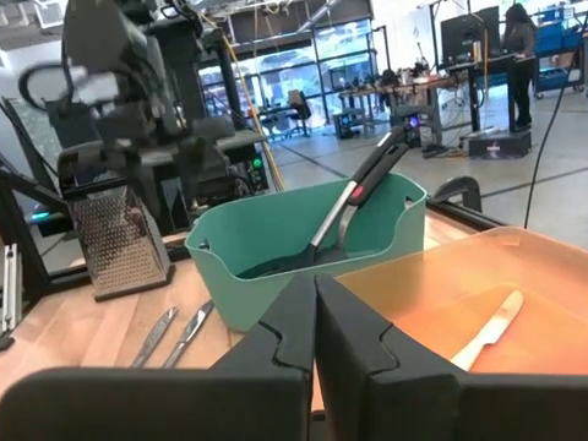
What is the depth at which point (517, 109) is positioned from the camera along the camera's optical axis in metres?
4.100

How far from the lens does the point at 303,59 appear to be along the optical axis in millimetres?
5293

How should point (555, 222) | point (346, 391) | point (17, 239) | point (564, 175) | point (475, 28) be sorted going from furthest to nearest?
point (475, 28) → point (564, 175) → point (555, 222) → point (17, 239) → point (346, 391)

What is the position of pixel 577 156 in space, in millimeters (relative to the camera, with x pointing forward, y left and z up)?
(3491, -2454, 556)

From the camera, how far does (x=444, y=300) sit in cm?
43.7

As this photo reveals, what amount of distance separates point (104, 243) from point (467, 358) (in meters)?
0.531

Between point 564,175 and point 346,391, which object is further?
point 564,175

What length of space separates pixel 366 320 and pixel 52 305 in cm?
72.4

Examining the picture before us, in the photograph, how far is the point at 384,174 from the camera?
0.542 meters

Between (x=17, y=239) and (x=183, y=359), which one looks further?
(x=17, y=239)

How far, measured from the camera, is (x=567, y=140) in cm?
402.5

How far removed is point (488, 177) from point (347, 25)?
3.009m

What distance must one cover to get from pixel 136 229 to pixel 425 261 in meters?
0.435

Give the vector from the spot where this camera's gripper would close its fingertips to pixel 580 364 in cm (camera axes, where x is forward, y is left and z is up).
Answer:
(14.6, -17.5, -7.2)

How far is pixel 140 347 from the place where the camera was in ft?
1.548

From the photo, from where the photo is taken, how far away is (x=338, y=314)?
81 mm

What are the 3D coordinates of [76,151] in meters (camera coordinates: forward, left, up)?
(0.576, 0.323, 0.103)

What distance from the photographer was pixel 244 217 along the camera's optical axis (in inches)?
21.72

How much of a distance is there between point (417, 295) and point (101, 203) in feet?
1.561

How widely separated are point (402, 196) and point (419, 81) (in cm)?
474.9

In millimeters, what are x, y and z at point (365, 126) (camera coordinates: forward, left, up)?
(5540, -988, 1297)

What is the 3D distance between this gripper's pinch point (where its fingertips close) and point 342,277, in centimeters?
30.1

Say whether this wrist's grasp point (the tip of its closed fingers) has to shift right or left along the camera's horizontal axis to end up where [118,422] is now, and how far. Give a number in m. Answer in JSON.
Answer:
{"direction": "left", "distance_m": 0.023}

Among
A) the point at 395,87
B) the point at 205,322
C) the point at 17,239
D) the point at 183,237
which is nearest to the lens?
the point at 205,322

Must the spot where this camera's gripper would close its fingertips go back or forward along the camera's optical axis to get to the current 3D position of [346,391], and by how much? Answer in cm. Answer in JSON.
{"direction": "back", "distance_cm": 3.7}

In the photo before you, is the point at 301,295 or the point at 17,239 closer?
the point at 301,295

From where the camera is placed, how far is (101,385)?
3.4 cm
